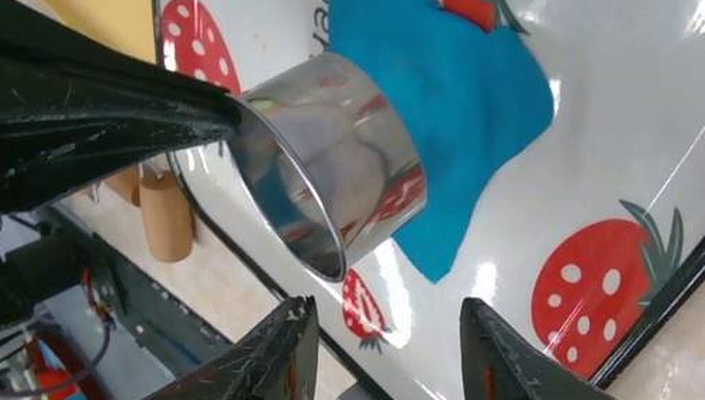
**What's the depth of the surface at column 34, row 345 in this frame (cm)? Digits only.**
108.2

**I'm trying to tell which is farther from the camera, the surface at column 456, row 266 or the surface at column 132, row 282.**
surface at column 132, row 282

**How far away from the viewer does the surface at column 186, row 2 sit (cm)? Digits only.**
30.5

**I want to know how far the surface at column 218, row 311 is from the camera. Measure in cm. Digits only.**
46.8

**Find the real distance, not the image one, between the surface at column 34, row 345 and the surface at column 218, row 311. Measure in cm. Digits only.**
77.8

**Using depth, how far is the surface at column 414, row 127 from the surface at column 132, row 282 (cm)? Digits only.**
44.7

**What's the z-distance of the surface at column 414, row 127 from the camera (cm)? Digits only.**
22.6

